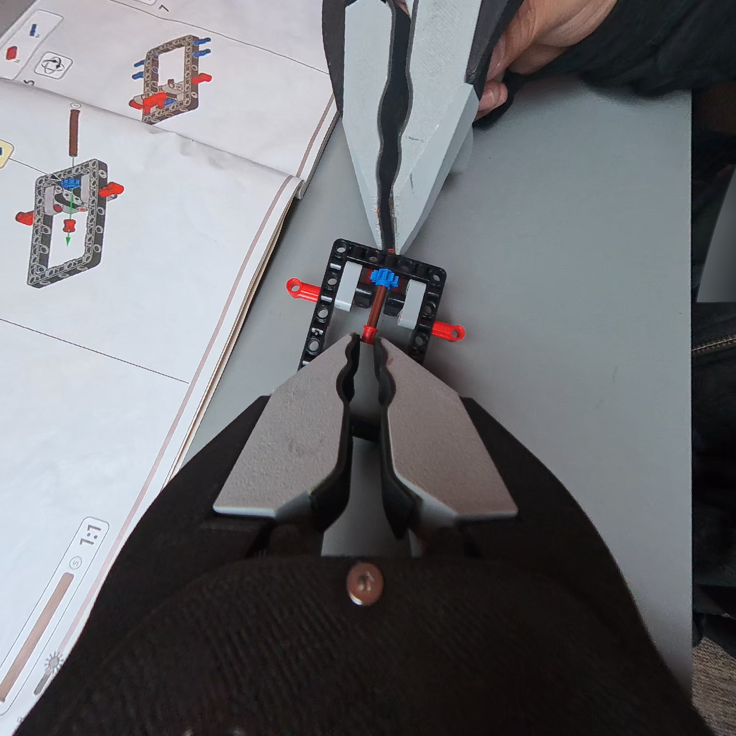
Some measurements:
<question>The grey table located at 557,278 from the blue gear located at 384,277, distance? Report lengths in meters. A rough figure will do. Leave out the unit.</question>
<answer>0.12</answer>
<question>Please determine whether the brown axle located at 377,306 is closer to the camera than the spot at pixel 250,442. Return a boolean.</question>
<answer>False</answer>
<question>The spot at pixel 57,108 closer than 0.1 m to the lens? Return a boolean.</question>
<answer>False</answer>
<question>So how much further back is the grey table located at 557,278 than the blue gear located at 384,277, then? Report lengths in meters. A rough figure will do. Leave out the unit.</question>
<answer>0.05</answer>
<question>From the viewpoint of this shot, is the spot at pixel 699,552 under 0.35 m away? Return a boolean.</question>
<answer>True</answer>
